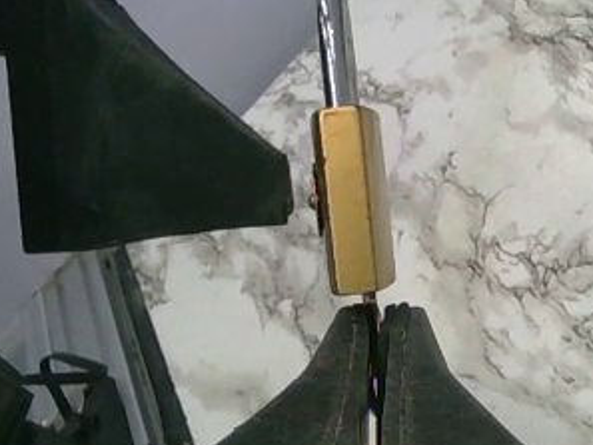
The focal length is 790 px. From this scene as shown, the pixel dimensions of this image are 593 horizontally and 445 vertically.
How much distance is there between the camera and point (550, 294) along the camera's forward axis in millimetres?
334

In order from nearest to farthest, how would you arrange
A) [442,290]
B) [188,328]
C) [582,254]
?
1. [582,254]
2. [442,290]
3. [188,328]

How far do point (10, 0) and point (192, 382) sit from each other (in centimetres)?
33.2

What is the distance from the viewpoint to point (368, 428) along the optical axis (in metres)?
0.091

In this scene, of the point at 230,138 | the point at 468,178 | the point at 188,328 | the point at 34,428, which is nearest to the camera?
the point at 230,138

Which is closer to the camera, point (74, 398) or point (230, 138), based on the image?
point (230, 138)

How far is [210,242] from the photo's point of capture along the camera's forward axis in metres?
0.573

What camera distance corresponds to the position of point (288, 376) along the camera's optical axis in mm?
430

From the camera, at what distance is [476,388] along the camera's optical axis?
335mm

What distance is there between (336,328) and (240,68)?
58.6 cm

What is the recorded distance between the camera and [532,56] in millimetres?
432

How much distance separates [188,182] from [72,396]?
1.409ft

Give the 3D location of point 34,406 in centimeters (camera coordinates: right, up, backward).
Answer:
(-17.6, -12.6, -56.7)

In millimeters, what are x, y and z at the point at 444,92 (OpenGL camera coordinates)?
(91, 80, -473)

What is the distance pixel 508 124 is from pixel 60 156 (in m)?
0.285

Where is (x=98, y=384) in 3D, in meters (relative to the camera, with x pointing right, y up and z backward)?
(-0.131, -0.109, -0.555)

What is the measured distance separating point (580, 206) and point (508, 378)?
0.088 meters

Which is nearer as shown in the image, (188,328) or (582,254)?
(582,254)

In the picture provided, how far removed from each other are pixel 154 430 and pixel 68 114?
34.3 centimetres

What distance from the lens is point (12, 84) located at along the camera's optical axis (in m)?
0.196

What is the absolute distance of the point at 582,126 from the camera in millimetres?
375

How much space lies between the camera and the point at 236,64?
695 millimetres

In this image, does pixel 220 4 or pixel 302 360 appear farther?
pixel 220 4
